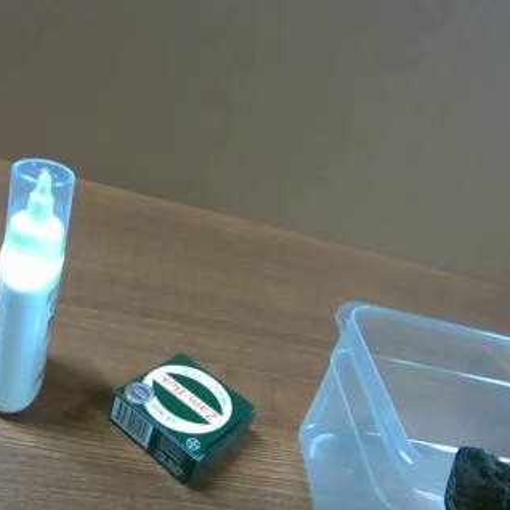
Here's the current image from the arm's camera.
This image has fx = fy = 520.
How far is the small green box from where the picture was taken? Report lengths in centimetres. Answer in JSON. -> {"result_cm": 29.8}
Confirm or deny: the small green box is wider than 20 centimetres. Answer in JSON. -> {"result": false}
